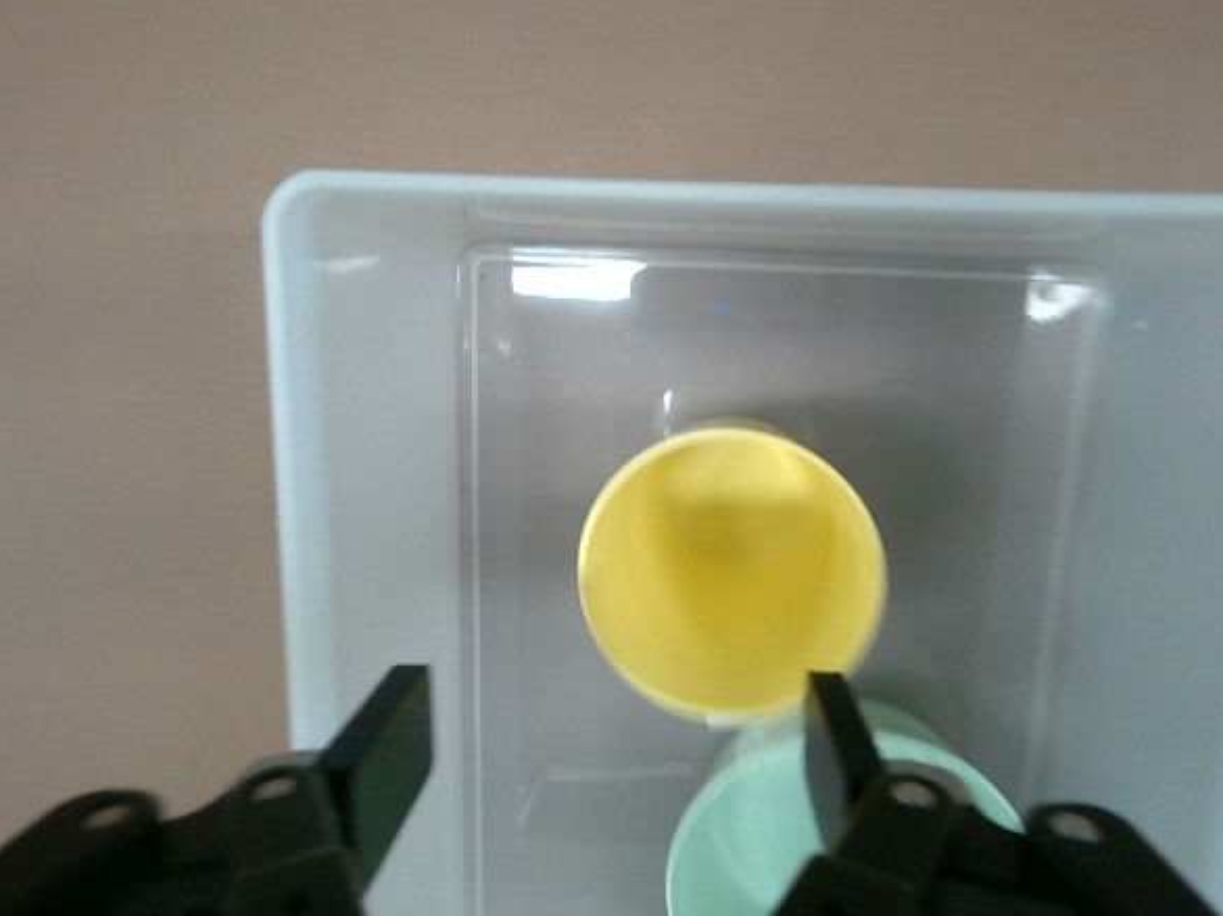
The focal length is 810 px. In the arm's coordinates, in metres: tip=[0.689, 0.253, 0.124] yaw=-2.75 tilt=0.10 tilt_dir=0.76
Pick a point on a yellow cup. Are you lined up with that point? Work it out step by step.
Yellow cup: pixel (731, 551)
Spot straight below the gripper: (664, 585)
Gap right in the image ≈ 0.020 m
Gap up in the image ≈ 0.001 m
Image right, in the arm's axes = (cos(yaw), sin(yaw)) = (cos(-2.75), sin(-2.75)) = (-0.924, -0.382)
Image up, in the arm's axes = (-sin(yaw), cos(yaw)) = (0.382, -0.924)
Move = gap right × image right + gap up × image up = 0.020 × (-0.924, -0.382) + 0.001 × (0.382, -0.924) = (-0.018, -0.009) m
New position = tip + move = (0.689, 0.253) + (-0.018, -0.009) = (0.671, 0.244) m
Length of the move = √((-0.018)² + (-0.009)²) = 0.02012 m
Lined up (within 0.02 m)? 0.02012 ≥ 0.02, so no
